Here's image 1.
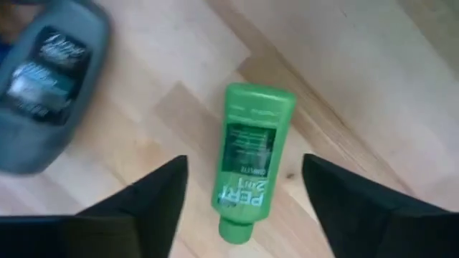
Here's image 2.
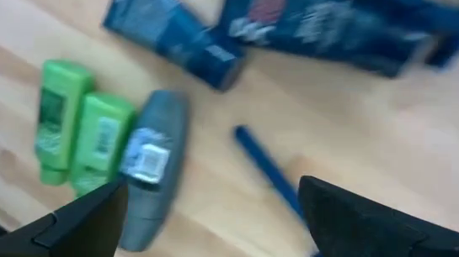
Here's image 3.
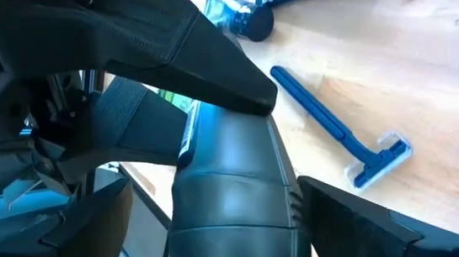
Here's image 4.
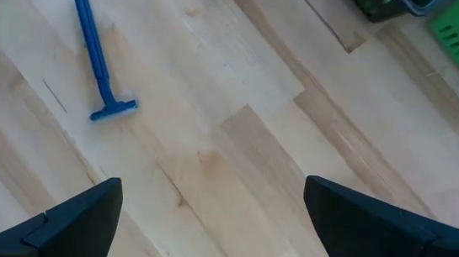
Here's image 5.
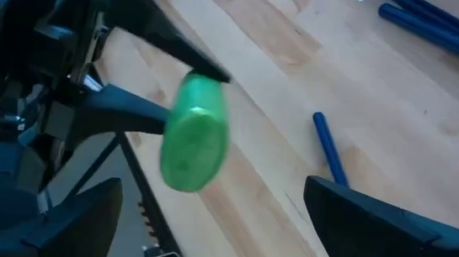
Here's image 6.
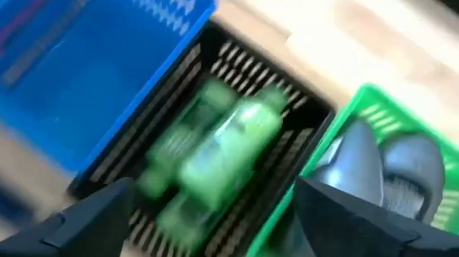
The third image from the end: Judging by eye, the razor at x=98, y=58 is 8.6 inches from the camera.
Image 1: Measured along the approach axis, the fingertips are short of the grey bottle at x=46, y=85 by 1.2 inches.
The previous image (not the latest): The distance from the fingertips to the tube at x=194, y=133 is 1.0 inches.
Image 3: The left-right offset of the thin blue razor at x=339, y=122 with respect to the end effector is 3.5 inches to the right.
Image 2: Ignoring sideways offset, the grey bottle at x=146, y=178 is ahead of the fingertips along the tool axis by 2.7 inches.
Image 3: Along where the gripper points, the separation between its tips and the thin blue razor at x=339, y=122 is 3.4 inches.
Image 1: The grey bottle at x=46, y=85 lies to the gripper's left.
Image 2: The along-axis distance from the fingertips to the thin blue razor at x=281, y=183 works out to 2.5 inches.
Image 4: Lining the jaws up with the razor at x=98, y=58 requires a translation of 3.4 inches to the left and 1.8 inches up.
